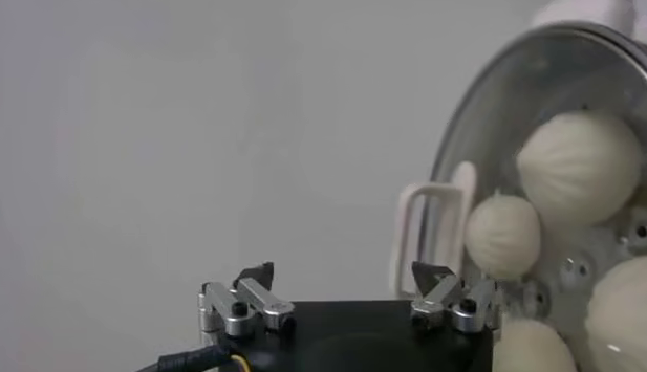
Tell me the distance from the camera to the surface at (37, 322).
approx. 57.0 cm
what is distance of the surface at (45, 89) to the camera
approx. 52.4 cm
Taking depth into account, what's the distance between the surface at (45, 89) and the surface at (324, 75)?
approx. 42.8 cm
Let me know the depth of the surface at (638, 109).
approx. 21.1 cm
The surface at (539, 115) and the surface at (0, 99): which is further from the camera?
the surface at (0, 99)
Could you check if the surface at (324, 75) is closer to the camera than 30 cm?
no
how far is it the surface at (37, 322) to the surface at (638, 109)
approx. 81.1 cm
